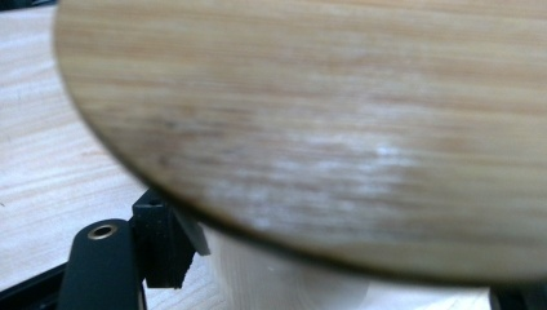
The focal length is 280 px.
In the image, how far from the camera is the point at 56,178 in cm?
21.0
